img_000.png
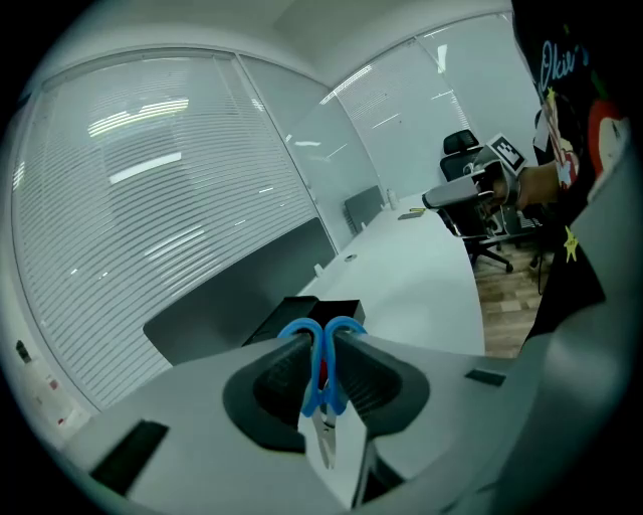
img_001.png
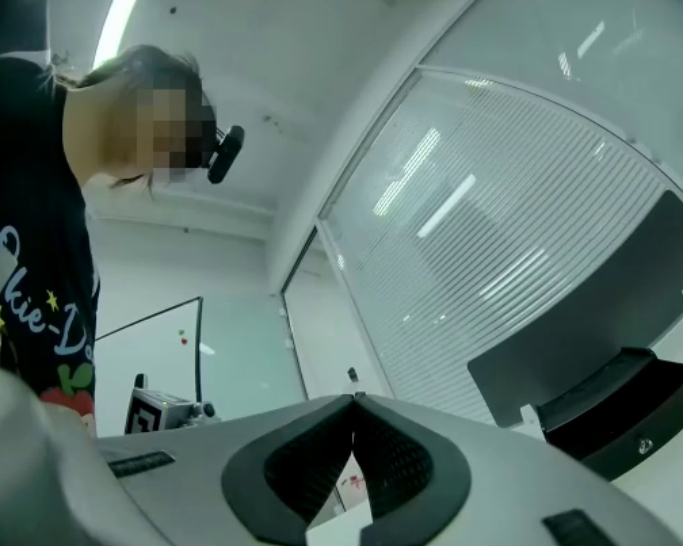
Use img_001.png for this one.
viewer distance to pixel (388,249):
943mm
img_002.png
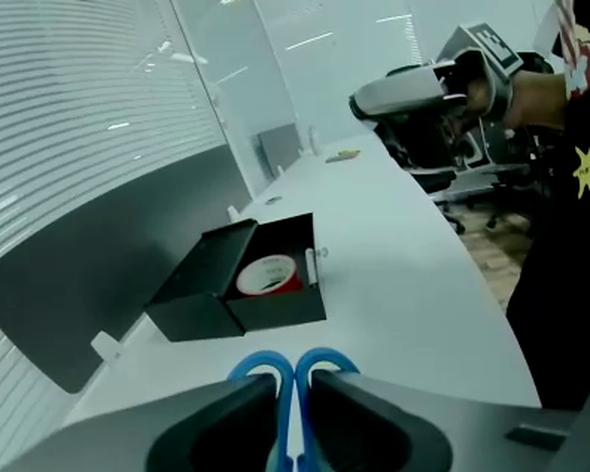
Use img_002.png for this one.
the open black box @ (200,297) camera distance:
258mm
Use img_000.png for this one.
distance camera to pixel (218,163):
464mm
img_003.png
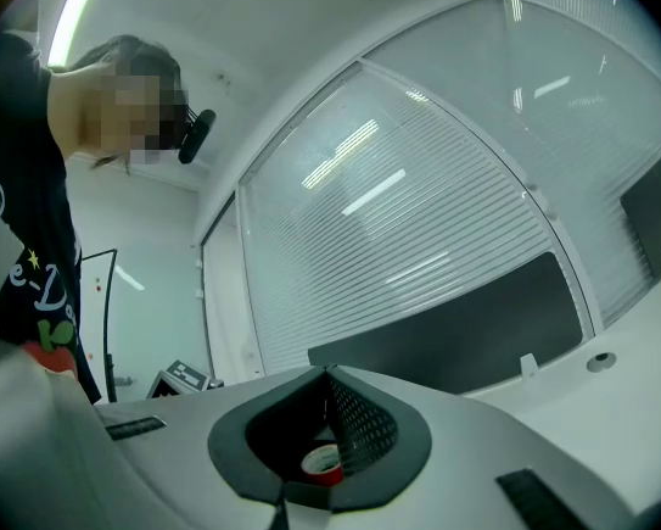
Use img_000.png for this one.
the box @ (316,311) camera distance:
383mm
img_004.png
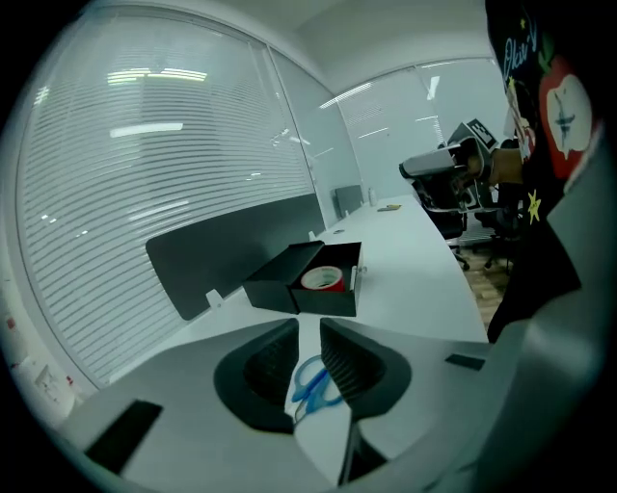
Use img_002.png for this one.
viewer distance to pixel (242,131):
943mm
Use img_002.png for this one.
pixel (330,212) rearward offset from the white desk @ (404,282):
284mm
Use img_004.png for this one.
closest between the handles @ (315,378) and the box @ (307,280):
The handles
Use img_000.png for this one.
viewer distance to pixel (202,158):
420mm
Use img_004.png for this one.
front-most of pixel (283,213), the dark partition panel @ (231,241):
The dark partition panel @ (231,241)
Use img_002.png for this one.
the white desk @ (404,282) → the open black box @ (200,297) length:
265mm
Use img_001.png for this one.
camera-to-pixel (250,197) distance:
2478mm
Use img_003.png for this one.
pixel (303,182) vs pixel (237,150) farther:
Pixel (237,150)
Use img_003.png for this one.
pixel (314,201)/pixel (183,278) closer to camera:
Pixel (314,201)
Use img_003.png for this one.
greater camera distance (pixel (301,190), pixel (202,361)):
Pixel (202,361)
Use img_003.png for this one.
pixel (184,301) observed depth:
1412mm
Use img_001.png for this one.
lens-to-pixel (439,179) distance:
760mm
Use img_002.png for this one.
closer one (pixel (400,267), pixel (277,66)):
Pixel (400,267)
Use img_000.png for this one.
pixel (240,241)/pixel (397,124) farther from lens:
Pixel (397,124)
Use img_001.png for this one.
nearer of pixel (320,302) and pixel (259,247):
Pixel (320,302)
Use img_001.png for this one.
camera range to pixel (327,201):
1472mm
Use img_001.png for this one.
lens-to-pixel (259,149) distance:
2112mm
